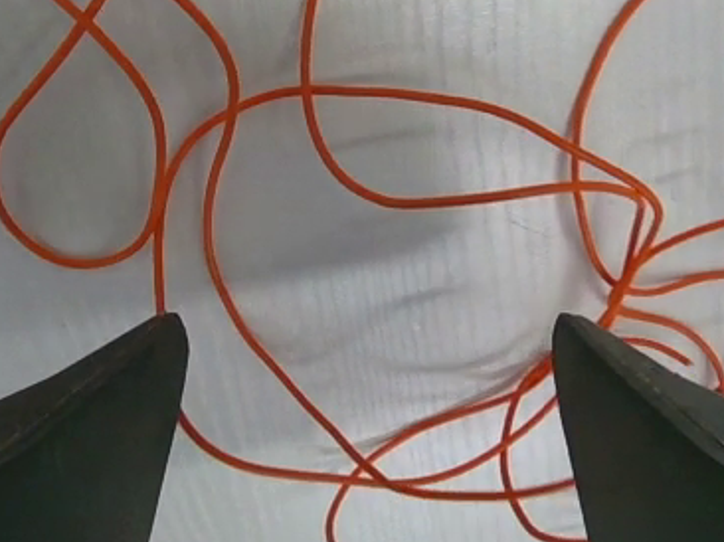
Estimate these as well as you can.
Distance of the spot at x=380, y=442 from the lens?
Around 19.4 cm
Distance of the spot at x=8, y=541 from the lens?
Around 8.2 cm
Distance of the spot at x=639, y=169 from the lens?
Around 17.5 cm
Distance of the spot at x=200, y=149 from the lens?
Around 15.6 cm
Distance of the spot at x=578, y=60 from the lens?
Around 16.2 cm
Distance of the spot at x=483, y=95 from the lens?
Around 16.2 cm
